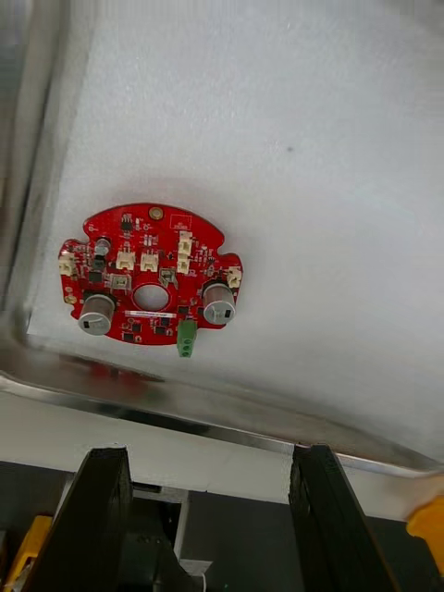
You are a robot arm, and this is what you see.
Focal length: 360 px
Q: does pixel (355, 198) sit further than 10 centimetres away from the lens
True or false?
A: True.
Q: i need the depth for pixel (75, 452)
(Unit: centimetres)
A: 26.2
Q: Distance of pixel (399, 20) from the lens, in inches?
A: 6.0
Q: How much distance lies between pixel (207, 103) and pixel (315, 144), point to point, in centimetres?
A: 5.5
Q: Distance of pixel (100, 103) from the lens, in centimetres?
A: 15.6
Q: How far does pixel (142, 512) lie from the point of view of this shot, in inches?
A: 21.4
